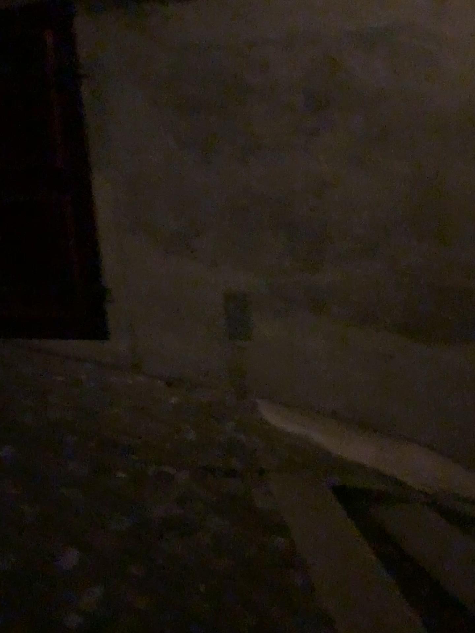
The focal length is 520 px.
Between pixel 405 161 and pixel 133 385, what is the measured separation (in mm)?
2004

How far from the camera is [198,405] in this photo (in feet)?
10.0

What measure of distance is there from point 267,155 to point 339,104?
17.9 inches

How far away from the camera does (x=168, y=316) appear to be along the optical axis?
3.19 meters

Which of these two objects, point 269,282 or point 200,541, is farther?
point 269,282

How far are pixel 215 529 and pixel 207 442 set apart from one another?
71 cm

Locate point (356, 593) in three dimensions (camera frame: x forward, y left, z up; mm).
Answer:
(1713, -398, -943)

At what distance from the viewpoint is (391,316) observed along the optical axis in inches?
115

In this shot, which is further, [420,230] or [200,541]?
[420,230]

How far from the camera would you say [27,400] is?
2.75 meters

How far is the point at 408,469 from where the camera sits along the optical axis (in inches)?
111

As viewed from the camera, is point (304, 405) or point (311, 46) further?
point (304, 405)

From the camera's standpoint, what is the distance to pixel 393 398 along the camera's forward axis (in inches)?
119

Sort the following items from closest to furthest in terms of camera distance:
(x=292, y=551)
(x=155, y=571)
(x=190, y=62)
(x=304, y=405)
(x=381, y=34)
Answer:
(x=155, y=571) < (x=292, y=551) < (x=381, y=34) < (x=190, y=62) < (x=304, y=405)

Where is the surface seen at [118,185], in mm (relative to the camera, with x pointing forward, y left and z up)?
(3059, 698, 736)

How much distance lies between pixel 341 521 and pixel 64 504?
112 cm

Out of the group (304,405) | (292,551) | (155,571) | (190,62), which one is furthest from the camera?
(304,405)

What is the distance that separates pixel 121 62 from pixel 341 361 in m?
2.12

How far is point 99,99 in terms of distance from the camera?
2.97m

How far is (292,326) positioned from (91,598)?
184 centimetres

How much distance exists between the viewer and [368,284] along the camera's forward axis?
2900mm

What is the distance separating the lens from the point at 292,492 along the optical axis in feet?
7.63

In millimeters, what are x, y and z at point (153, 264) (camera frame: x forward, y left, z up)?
(3129, 504, 273)
